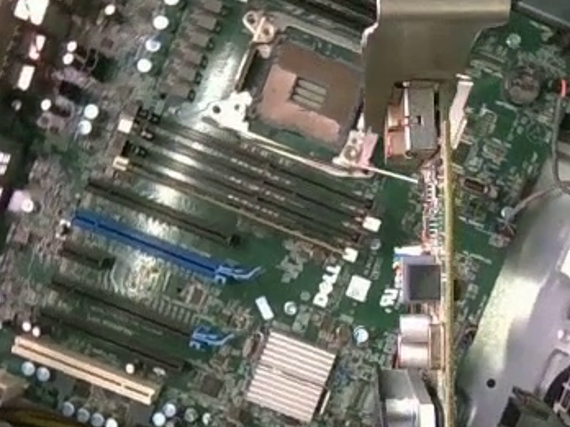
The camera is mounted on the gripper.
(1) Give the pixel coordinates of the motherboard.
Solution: (182,195)
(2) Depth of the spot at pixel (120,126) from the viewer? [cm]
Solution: 38.1 centimeters
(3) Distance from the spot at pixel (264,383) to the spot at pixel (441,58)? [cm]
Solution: 28.4 centimeters
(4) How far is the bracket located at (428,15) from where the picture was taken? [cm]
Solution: 11.7 centimeters
